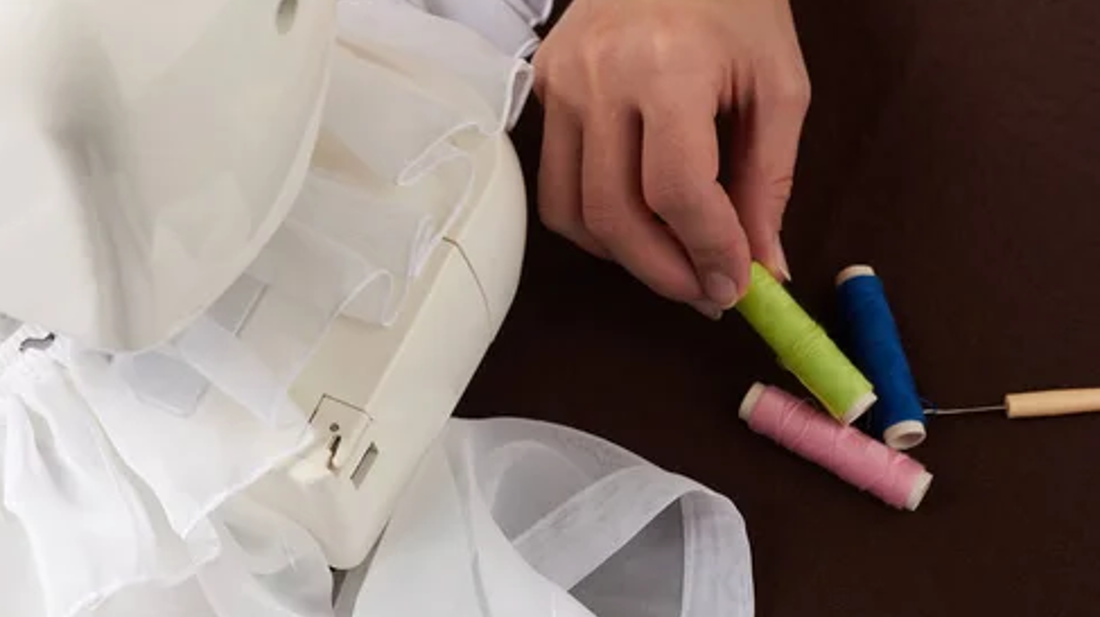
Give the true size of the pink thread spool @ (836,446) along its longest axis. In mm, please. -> 58 millimetres
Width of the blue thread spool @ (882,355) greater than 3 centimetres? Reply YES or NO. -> NO
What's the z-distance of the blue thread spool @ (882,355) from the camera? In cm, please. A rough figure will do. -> 63 centimetres
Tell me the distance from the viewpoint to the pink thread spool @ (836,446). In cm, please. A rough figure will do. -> 62 centimetres
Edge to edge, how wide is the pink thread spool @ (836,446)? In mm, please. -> 12 millimetres
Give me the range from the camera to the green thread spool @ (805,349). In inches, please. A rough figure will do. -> 25 inches
